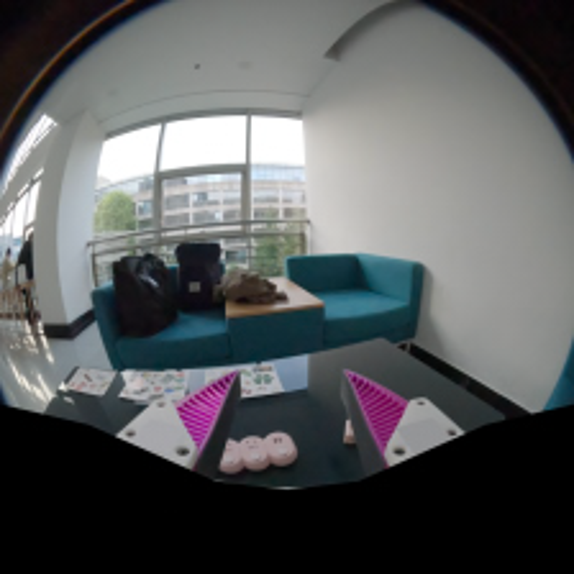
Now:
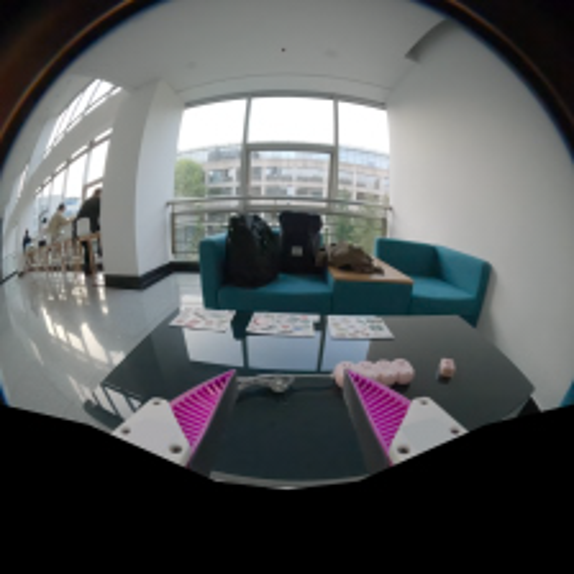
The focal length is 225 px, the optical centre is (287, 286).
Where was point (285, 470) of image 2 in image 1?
out of view
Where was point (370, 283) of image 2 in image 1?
[270, 314]
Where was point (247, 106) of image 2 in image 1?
[160, 132]
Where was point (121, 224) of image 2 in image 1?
[49, 270]
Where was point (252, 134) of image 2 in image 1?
[164, 162]
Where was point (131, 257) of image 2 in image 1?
[59, 304]
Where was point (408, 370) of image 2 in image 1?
[286, 449]
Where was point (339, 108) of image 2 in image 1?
[252, 124]
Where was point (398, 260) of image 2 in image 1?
[311, 278]
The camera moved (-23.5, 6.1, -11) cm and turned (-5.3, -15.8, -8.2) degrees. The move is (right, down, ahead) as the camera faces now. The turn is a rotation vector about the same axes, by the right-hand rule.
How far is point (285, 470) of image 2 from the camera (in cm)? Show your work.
In image 1: out of view, so can't triangulate
Estimated depth ≈ 25.2 cm
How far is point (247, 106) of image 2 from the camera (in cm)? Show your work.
In image 1: (160, 132)
Lens distortion: too large to triangulate
Estimated depth ≈ 258.5 cm
